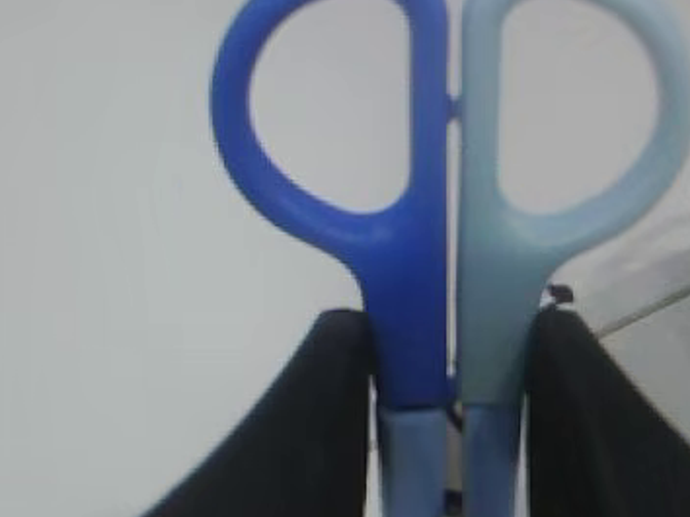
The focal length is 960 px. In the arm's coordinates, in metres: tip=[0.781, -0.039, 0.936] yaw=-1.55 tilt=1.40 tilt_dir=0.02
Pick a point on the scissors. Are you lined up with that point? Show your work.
Scissors: at (392, 252)
Spot straight below the gripper: (450, 377)
Gap right in the picture ≈ -0.007 m
Gap up in the picture ≈ -0.001 m
Picture right, in the arm's axes = (cos(yaw), sin(yaw)) = (cos(-1.55), sin(-1.55)) = (0.021, -1.000)
Picture up, in the arm's axes = (-sin(yaw), cos(yaw)) = (1.000, 0.021)
Move = gap right × picture right + gap up × picture up = -0.007 × (0.021, -1.000) + (-0.001) × (1.000, 0.021) = (-0.001, 0.007) m
Target = tip + move = (0.781, -0.039) + (-0.001, 0.007) = (0.780, -0.032) m
Distance to move = √((-0.001)² + 0.007²) = 0.007 m
Lined up (within 0.02 m)? 0.007 < 0.02, so yes
